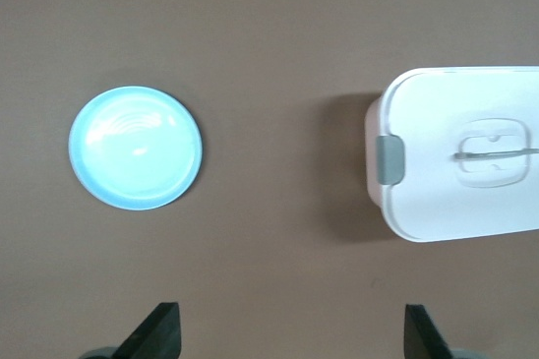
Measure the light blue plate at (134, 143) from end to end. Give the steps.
Real span ≈ 18.7 cm
Opposite edges: (69, 148), (201, 148)
Span in pixels = 201 − 69 = 132 px
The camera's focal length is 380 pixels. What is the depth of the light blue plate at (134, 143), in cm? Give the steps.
Depth = focal length × real span ÷ span in pixels = 380 × 18.7 ÷ 132 = 53.8 cm
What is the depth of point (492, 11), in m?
0.68
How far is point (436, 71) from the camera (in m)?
0.51
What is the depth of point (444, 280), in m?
0.72
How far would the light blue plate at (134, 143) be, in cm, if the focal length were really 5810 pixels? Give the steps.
Depth = focal length × real span ÷ span in pixels = 5810 × 18.7 ÷ 132 = 823.1 cm
